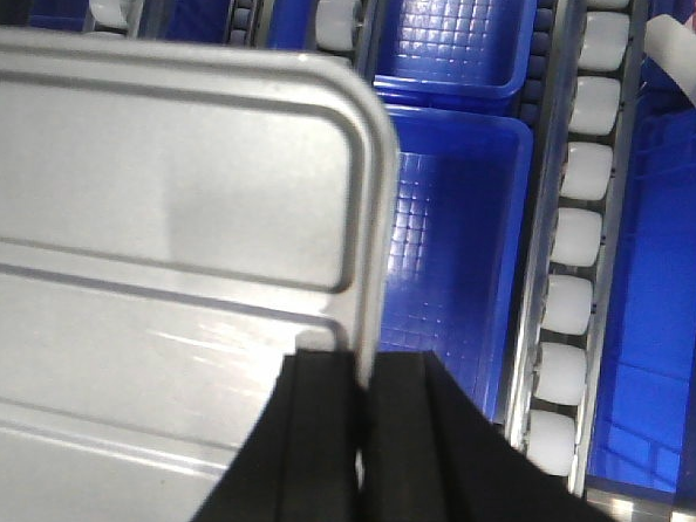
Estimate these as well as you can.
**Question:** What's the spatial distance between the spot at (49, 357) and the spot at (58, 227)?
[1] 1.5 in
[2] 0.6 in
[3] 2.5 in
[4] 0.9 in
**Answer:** [1] 1.5 in

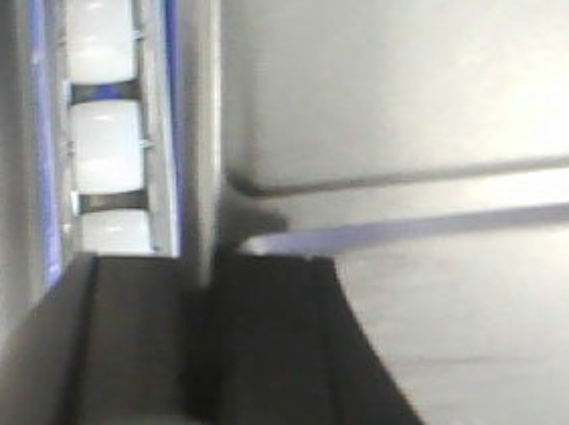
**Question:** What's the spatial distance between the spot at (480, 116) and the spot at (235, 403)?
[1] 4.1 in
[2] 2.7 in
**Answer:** [2] 2.7 in

